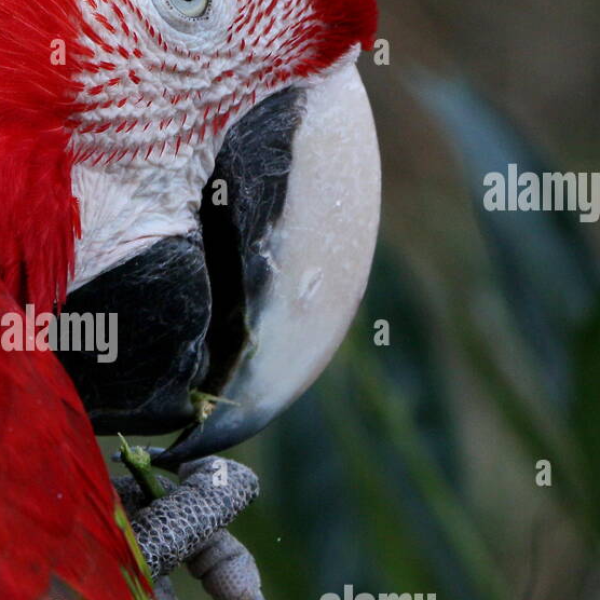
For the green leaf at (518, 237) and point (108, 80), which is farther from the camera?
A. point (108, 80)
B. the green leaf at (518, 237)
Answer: B
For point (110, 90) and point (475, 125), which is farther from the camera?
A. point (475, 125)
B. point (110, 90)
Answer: A
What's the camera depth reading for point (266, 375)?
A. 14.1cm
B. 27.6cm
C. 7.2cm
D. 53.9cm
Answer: D
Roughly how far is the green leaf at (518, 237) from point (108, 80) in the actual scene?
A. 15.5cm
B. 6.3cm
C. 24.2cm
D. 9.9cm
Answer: C
